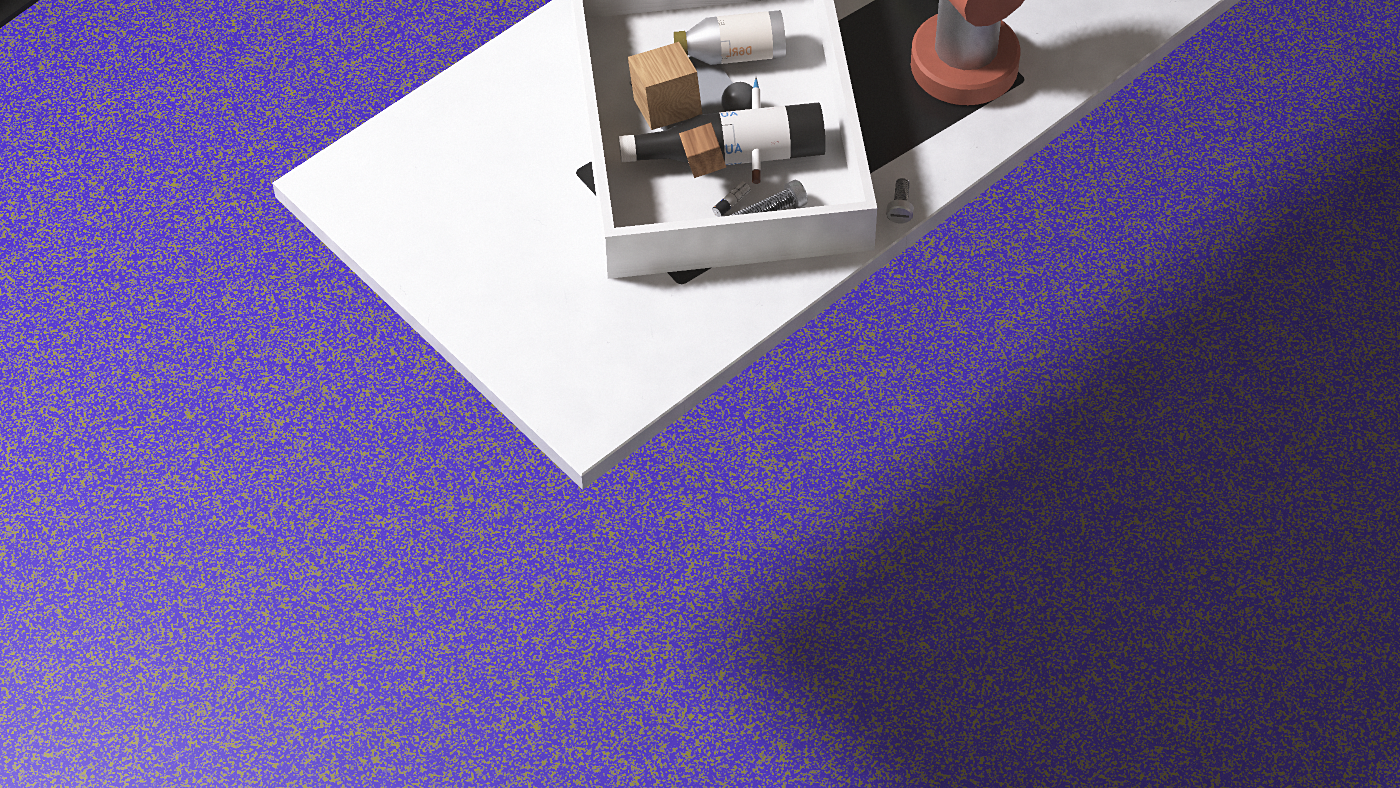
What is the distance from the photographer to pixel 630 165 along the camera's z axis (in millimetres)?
3181

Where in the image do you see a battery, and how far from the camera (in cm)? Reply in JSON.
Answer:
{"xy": [731, 199], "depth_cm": 313.4}

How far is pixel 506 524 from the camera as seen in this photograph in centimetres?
391.1

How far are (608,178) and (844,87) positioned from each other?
28.7 centimetres

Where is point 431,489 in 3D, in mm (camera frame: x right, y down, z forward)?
(-381, 135, 3946)

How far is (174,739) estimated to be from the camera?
3721 mm

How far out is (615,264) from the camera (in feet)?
10.080

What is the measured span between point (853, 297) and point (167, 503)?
3.426ft

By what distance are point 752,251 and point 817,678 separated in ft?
2.874

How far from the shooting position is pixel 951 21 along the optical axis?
10.374 feet

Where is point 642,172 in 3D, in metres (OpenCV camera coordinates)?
(-0.066, -0.253, 3.175)

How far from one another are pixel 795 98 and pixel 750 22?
0.102 metres

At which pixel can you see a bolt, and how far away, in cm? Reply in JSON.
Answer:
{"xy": [900, 203], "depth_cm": 311.0}

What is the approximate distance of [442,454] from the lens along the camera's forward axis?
398.0 centimetres

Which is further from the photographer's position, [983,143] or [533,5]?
[533,5]

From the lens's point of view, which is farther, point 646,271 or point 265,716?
point 265,716

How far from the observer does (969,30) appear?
10.371ft

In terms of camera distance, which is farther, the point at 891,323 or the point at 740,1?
the point at 891,323

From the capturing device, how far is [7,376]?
4.066 metres
